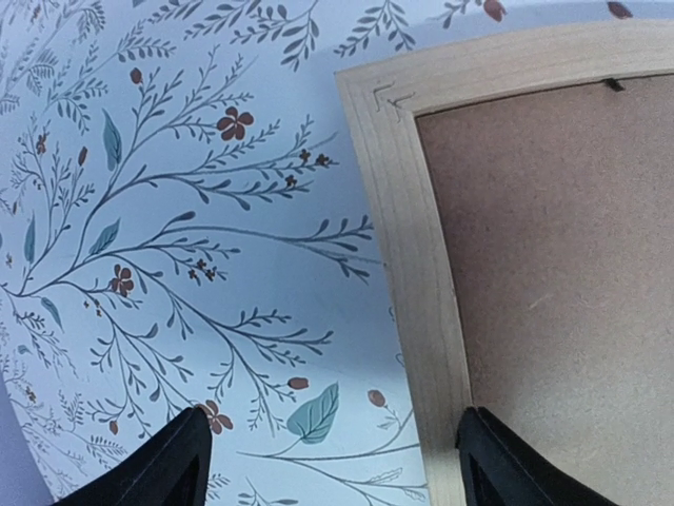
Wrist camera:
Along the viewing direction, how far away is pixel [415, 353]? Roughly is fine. 4 inches
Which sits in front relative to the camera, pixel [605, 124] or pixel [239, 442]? pixel [605, 124]
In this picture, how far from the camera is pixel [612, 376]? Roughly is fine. 3 inches
